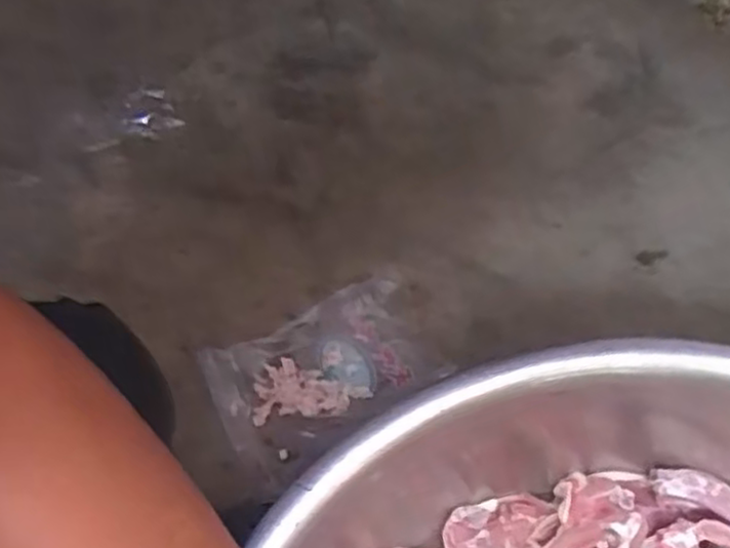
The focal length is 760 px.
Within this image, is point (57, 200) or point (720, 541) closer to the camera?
point (720, 541)

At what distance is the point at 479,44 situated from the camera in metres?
1.276

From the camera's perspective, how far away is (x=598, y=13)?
1.346 m

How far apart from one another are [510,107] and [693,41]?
34.5cm

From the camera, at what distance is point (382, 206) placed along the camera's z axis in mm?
1045

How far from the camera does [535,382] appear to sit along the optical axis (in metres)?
0.668

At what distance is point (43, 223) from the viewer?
3.646 feet

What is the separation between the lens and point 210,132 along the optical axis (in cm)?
118.1

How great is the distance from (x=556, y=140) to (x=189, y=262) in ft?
1.848

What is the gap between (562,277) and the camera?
101.0 cm

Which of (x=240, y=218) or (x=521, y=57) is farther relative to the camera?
(x=521, y=57)

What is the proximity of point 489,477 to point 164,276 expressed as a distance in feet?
1.695

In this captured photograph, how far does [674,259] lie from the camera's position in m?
1.049

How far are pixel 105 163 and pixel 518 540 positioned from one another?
0.754m

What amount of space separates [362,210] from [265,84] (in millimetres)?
346

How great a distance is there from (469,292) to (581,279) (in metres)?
0.148

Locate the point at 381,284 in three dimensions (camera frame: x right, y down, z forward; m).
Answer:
(0.020, 0.016, 0.967)

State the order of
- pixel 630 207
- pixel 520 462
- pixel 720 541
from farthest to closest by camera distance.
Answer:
pixel 630 207
pixel 520 462
pixel 720 541

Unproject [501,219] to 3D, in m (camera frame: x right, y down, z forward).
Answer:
(0.183, -0.070, 1.055)

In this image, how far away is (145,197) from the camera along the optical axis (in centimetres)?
107.3

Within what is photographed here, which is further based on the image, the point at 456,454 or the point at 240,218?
the point at 240,218

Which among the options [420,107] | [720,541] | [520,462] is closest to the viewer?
[720,541]

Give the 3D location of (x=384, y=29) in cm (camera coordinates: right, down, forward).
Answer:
(2.9, -38.5, 128.3)
